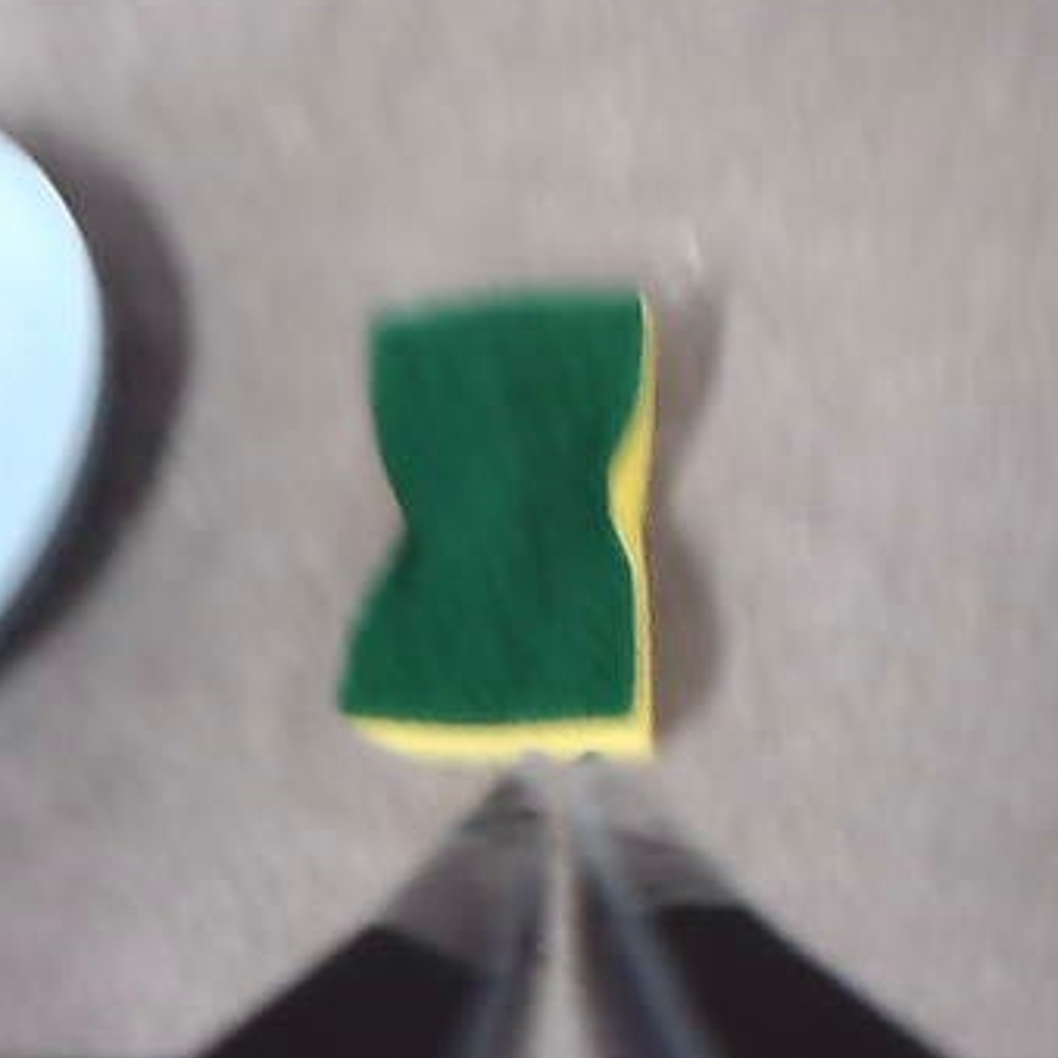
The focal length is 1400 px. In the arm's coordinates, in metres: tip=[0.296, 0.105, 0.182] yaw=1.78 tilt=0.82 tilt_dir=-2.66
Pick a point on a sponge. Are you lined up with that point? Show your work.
Sponge: at (497, 647)
Going straight down, the gripper lands at: (787, 986)
Offset right in the picture ≈ -0.053 m
Offset up in the picture ≈ 0.064 m
Picture right, in the arm's axes = (cos(yaw), sin(yaw)) = (cos(1.78), sin(1.78)) = (-0.208, 0.978)
Picture up, in the arm's axes = (-sin(yaw), cos(yaw)) = (-0.978, -0.208)
Move = offset right · picture right + offset up · picture up = -0.053 · (-0.208, 0.978) + 0.064 · (-0.978, -0.208) = (-0.052, -0.065) m
Goal = tip + move = (0.296, 0.105) + (-0.052, -0.065) = (0.244, 0.040) m
Length of the move = √((-0.052)² + (-0.065)²) = 0.083 m
Lined up (within 0.02 m)? 0.083 ≥ 0.02, so no
